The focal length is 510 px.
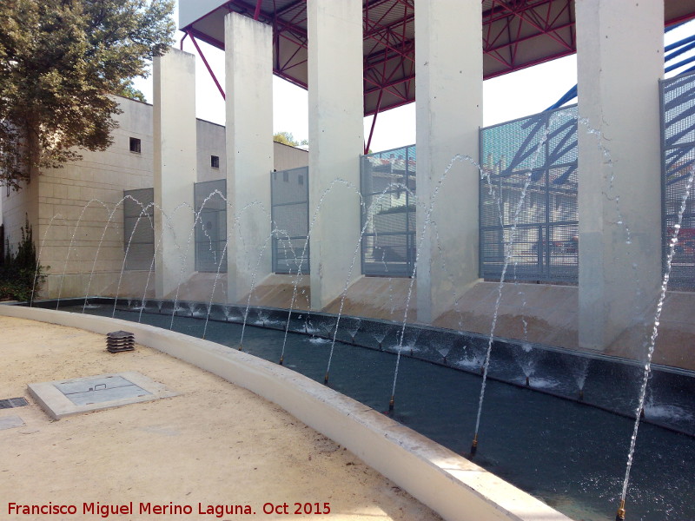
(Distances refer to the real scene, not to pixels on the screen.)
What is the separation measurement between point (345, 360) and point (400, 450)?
446cm

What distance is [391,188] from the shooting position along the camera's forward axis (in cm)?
1122

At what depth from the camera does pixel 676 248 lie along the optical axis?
268 inches

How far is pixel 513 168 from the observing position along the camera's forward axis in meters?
8.97

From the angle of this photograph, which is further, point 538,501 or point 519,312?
point 519,312

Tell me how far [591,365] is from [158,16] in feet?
52.0

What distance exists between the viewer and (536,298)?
8.20 metres

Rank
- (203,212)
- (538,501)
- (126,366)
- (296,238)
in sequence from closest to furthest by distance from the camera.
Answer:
(538,501)
(126,366)
(296,238)
(203,212)

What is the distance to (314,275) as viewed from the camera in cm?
1155

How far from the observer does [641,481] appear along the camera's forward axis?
3.47 m

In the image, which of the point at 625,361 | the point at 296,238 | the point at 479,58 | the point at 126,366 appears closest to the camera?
the point at 625,361

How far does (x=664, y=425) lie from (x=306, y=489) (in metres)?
3.36

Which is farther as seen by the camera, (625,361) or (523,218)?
(523,218)

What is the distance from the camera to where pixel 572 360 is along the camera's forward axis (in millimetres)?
5496

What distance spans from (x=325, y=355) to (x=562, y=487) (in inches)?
189

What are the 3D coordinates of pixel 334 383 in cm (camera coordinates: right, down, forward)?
(-16, 147, 612)

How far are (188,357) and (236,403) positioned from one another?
85.7 inches

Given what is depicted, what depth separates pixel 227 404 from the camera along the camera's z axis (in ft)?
15.7

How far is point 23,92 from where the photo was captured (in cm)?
1317

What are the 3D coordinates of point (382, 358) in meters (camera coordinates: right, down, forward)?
(0.52, 1.45, 7.55)

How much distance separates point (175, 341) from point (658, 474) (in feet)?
19.1

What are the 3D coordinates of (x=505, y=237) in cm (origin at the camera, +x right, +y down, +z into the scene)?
(280, -41, 908)

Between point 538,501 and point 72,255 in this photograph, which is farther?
point 72,255
